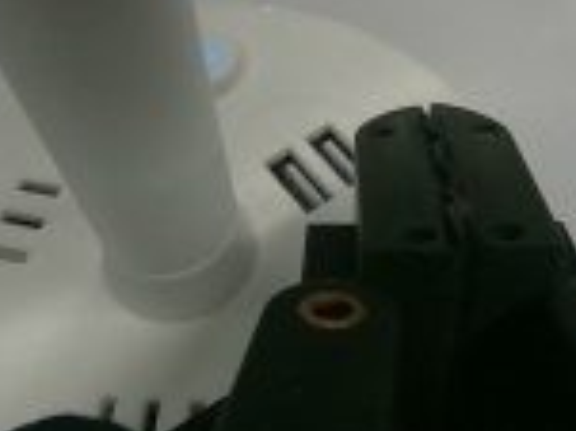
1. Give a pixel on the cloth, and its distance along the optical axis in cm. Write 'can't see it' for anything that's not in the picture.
can't see it
2. Give a pixel on a white stem, and its distance along the optical axis in cm. Write 'can't see it' for anything that's not in the picture.
(55,17), 7.7 centimeters
